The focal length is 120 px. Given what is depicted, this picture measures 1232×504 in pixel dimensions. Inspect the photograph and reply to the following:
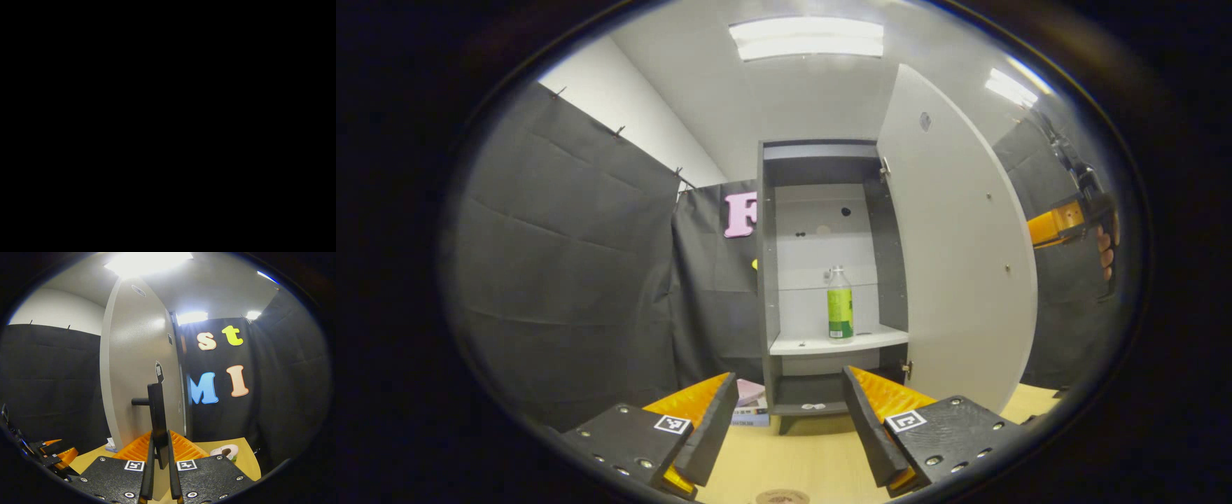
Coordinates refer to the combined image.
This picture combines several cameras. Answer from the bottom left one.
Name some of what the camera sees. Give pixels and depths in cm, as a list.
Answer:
- dark door handle (156, 419): 12.1 cm

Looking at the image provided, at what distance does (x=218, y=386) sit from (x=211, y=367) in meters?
0.187

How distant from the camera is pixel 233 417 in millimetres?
751

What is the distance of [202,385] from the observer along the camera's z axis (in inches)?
35.17

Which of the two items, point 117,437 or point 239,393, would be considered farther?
point 239,393

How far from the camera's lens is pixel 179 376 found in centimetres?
42.6

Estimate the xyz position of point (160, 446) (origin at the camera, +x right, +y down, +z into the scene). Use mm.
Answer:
(-8, 98, 114)

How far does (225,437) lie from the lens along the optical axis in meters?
0.737

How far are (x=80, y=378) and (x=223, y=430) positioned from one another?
4.927 feet

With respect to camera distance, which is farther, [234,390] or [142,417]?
[234,390]

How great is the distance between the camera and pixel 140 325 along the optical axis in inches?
7.62

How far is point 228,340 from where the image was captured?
898 millimetres

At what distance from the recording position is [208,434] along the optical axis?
79.7 cm

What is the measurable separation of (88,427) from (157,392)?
1.221 meters

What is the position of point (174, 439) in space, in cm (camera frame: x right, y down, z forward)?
(1.0, 8.8, 12.2)

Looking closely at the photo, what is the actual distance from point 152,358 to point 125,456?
198 mm

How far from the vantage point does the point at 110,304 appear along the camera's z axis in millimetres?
119

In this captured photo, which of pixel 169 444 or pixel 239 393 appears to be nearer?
pixel 169 444
